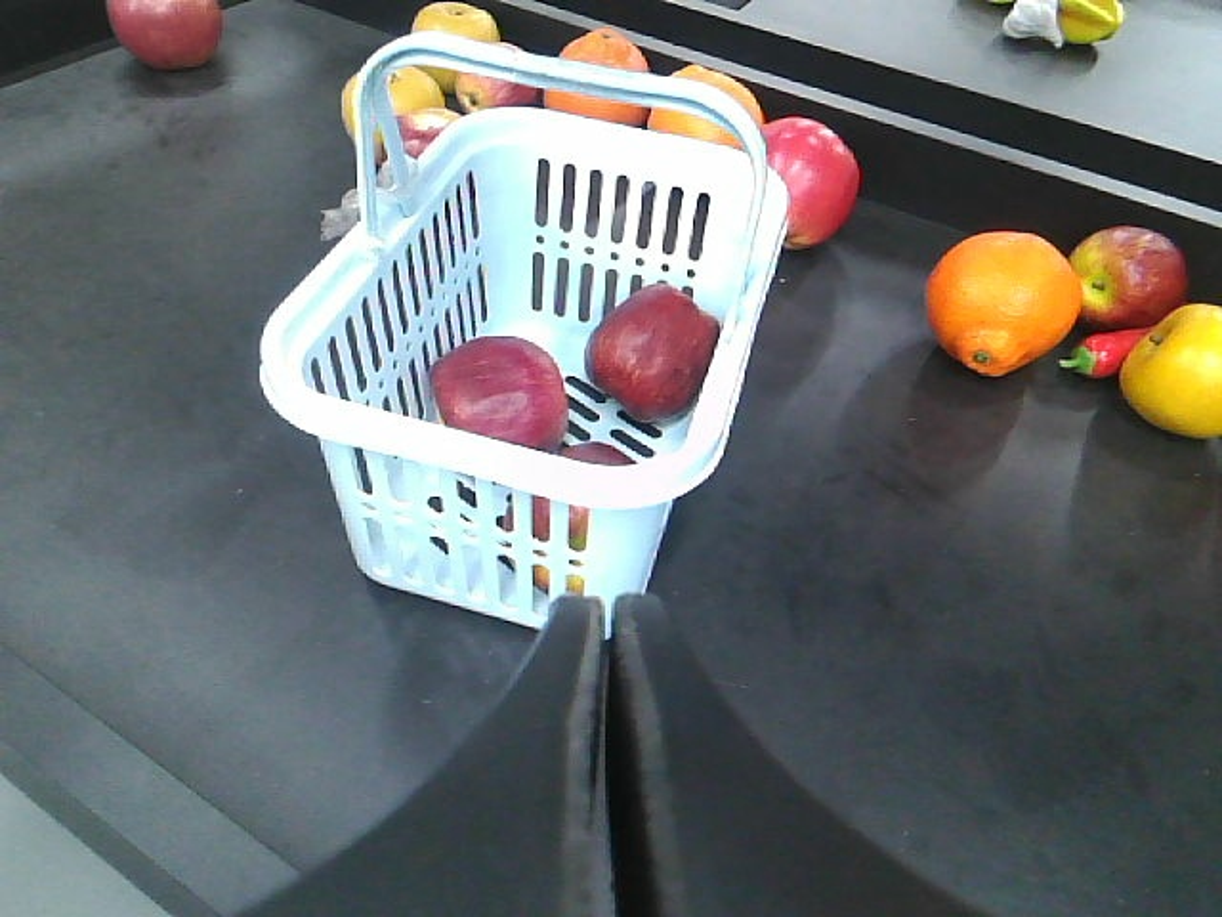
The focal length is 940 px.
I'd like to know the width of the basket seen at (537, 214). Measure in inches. ~7.8in.
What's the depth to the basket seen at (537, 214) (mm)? ~606mm.
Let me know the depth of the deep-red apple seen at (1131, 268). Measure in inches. ~25.7in.
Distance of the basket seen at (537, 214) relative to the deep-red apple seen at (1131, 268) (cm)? ~40.7cm.
